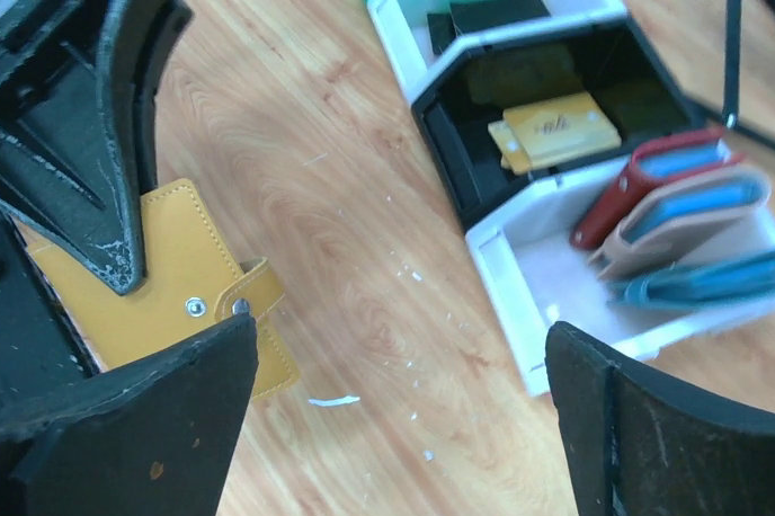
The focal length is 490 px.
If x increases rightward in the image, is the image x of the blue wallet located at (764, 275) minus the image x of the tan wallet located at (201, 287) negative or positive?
positive

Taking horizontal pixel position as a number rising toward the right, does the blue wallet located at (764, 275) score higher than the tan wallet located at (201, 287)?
yes

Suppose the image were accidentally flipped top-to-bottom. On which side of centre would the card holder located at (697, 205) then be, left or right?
right

